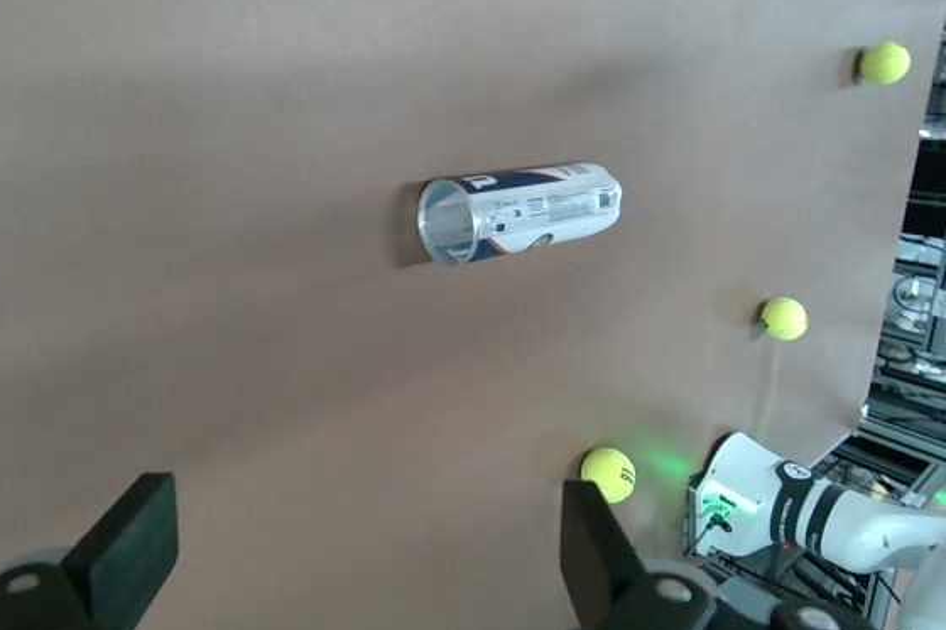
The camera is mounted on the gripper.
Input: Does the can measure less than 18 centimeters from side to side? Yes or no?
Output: yes
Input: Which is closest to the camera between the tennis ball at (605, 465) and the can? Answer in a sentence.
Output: From the camera's viewpoint, the closer of the tennis ball at (605, 465) and the can is the can.
